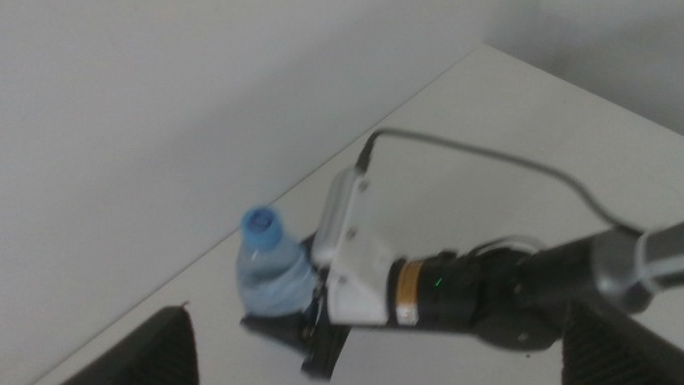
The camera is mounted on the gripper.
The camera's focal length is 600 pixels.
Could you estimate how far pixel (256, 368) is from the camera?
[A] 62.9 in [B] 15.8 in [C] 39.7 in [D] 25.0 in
D
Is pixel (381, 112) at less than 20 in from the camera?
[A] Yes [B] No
B
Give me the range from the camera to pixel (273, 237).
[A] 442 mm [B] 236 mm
A
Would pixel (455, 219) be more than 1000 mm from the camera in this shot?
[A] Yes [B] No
B
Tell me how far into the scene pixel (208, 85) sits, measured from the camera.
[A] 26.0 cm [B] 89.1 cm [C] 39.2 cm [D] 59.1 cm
D
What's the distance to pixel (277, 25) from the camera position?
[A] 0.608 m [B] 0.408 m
A
